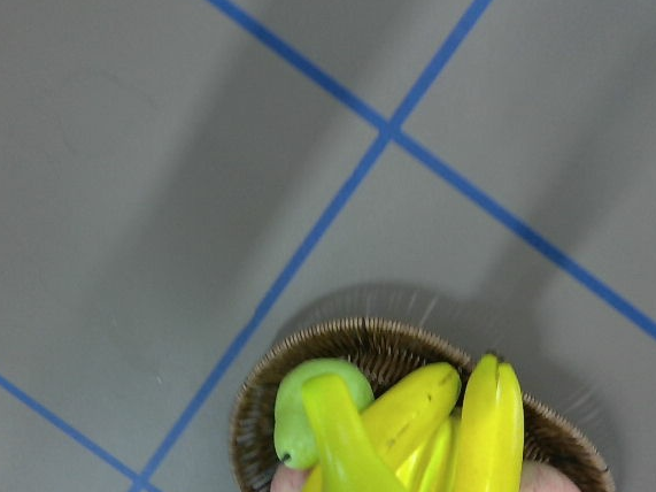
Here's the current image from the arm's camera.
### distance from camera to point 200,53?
39.7 cm

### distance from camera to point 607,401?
41.0 cm

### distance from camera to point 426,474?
35.9 cm

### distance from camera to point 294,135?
40.1 cm

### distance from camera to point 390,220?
40.5 cm

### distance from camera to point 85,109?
42.4 cm

